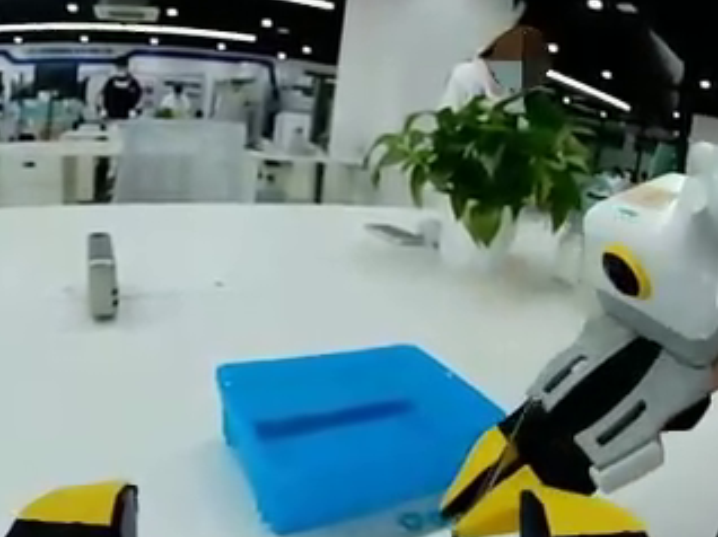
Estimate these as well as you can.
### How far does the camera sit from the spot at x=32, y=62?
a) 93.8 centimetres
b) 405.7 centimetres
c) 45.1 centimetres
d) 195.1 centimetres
b) 405.7 centimetres

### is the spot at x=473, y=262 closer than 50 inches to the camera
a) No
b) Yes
b) Yes

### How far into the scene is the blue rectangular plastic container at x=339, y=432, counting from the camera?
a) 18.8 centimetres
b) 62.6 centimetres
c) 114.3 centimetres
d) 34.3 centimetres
d) 34.3 centimetres

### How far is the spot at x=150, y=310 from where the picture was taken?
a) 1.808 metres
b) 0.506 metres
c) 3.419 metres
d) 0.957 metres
b) 0.506 metres

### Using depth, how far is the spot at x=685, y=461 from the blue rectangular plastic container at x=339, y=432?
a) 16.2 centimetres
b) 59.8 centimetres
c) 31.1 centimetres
c) 31.1 centimetres

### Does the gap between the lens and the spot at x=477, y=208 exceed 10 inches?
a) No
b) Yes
b) Yes

